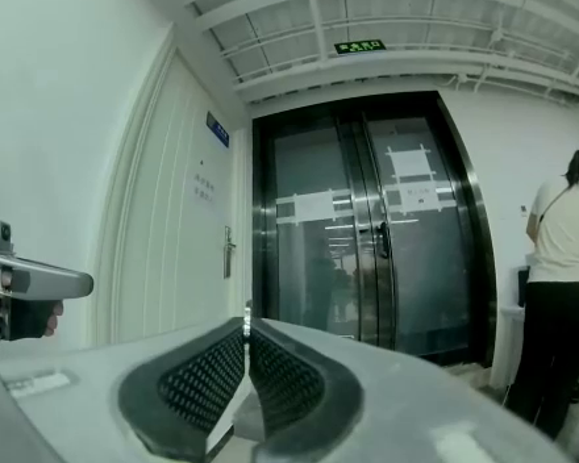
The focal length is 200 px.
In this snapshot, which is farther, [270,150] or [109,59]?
[270,150]

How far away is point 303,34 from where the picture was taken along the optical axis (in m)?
1.104

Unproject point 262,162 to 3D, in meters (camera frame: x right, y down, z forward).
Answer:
(-0.233, -0.628, 1.724)

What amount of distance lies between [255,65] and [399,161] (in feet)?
4.692

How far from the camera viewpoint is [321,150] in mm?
1701

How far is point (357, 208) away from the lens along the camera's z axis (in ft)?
5.035

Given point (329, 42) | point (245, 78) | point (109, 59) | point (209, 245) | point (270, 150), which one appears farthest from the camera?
point (270, 150)

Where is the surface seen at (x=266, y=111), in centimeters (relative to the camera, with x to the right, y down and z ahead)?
(-19.3, -118.9, 175.4)

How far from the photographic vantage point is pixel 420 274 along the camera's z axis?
136.9 centimetres

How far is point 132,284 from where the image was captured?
1.707 feet

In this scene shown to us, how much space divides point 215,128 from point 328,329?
1633mm

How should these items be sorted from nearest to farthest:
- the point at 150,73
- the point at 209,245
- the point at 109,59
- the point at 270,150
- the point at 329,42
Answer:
the point at 109,59 < the point at 150,73 < the point at 209,245 < the point at 329,42 < the point at 270,150

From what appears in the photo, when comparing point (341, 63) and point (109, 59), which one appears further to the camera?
point (341, 63)

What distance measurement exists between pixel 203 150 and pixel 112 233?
2.334 ft

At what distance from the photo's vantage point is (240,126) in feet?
4.784

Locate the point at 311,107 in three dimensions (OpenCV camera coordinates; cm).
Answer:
(23.9, -115.2, 167.7)

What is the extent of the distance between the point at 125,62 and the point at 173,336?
895 mm

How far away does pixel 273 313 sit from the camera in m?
1.545

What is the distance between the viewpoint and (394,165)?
154.9 centimetres

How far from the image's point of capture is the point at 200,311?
0.899 metres

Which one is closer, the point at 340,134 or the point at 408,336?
the point at 408,336

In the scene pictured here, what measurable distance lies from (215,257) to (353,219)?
1.066 meters

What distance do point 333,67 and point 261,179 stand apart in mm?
1094
